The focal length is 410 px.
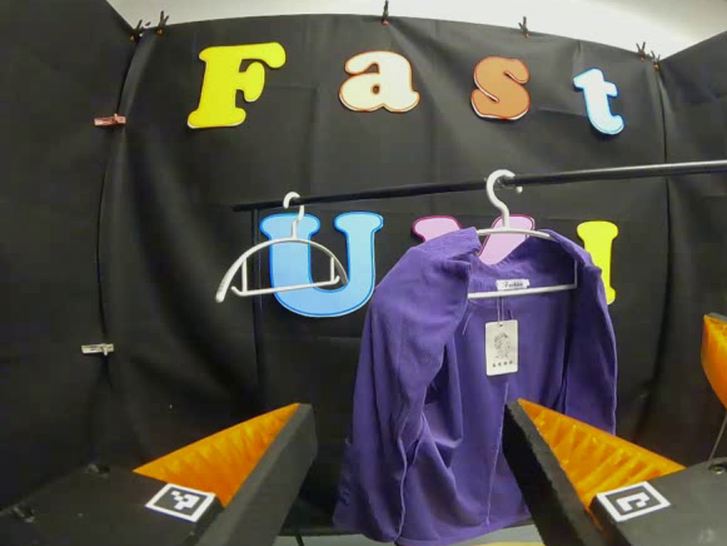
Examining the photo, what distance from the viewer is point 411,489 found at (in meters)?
0.543

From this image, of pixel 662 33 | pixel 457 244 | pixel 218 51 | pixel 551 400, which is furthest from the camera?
pixel 662 33

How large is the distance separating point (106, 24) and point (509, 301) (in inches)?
53.26

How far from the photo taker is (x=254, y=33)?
1.020 m

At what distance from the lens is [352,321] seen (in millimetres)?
1063

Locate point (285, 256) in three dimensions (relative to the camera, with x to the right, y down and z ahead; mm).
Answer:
(-205, -47, 1039)

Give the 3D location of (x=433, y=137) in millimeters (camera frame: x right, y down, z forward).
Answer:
(197, -438, 1066)

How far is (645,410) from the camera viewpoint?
1128mm

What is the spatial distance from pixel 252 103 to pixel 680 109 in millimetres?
1440

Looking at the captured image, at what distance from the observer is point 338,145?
3.444 feet

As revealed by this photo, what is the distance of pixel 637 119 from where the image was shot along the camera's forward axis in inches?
41.39

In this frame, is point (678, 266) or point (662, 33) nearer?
point (678, 266)

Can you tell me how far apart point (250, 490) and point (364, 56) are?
1242mm

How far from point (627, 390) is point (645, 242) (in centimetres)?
58.7

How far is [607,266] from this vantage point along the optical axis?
42.52 inches

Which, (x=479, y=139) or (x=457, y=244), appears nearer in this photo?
(x=457, y=244)

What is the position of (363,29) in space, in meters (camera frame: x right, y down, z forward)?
(-0.022, -0.869, 1.051)

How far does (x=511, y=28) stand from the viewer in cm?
107.5

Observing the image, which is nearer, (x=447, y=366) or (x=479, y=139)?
(x=447, y=366)

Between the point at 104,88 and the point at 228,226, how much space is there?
0.630 m

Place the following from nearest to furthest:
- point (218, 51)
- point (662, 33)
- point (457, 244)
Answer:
point (457, 244) < point (218, 51) < point (662, 33)

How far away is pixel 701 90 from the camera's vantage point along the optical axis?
0.823 metres

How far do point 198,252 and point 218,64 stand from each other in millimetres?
645
